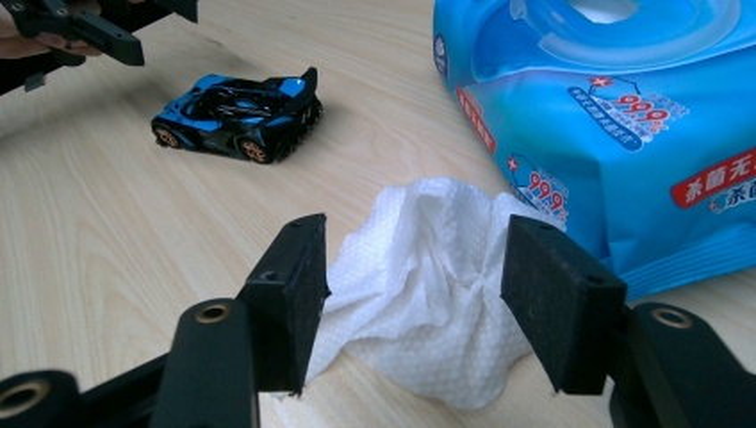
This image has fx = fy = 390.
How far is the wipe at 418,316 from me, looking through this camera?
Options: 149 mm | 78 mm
149 mm
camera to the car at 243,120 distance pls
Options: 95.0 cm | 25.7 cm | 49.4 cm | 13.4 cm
25.7 cm
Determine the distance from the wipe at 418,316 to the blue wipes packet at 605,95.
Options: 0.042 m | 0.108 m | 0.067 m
0.108 m
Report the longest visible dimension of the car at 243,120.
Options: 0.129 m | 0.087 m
0.129 m
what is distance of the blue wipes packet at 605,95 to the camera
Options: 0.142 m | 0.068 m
0.142 m
